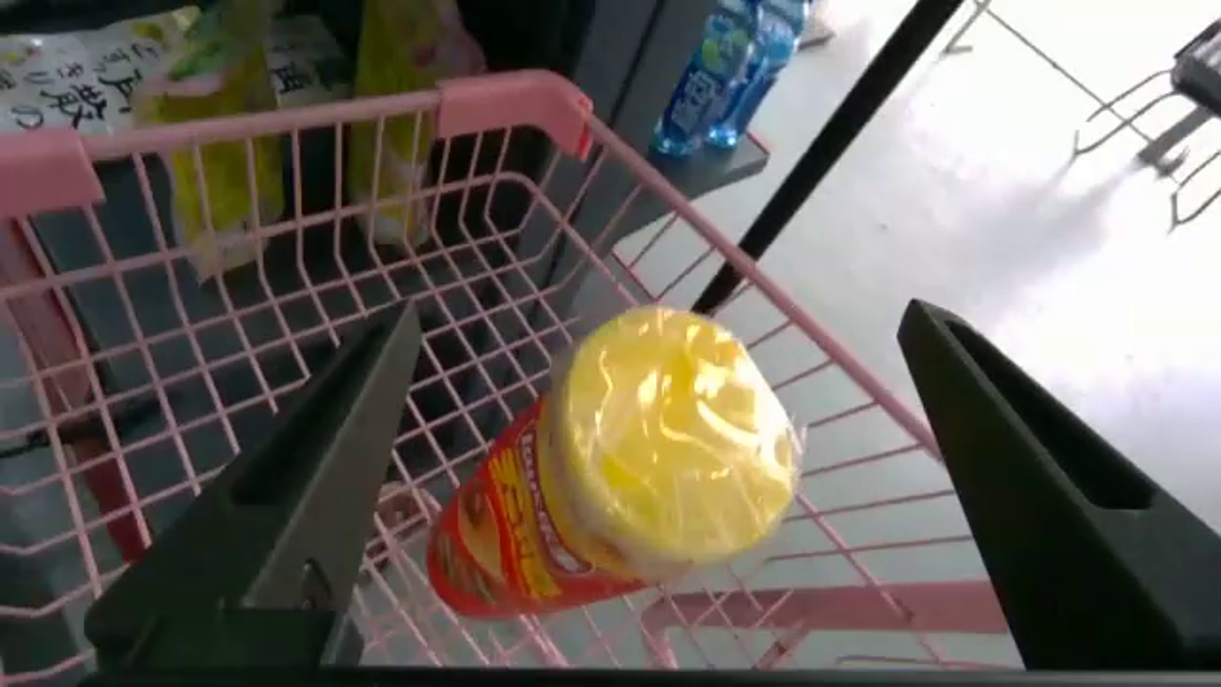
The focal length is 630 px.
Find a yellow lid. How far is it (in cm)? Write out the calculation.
Pixel: (680, 451)
Endpoints: (598, 329), (739, 551)
Size in pixels = √((739 − 598)² + (551 − 329)²) = 263 px
Real size ≈ 6.6 cm
Depth = focal length × real size / size in pixels = 630 × 6.6 / 263 = 15.8 cm
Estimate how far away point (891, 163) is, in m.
2.075
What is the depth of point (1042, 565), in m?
0.079
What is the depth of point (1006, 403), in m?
0.089
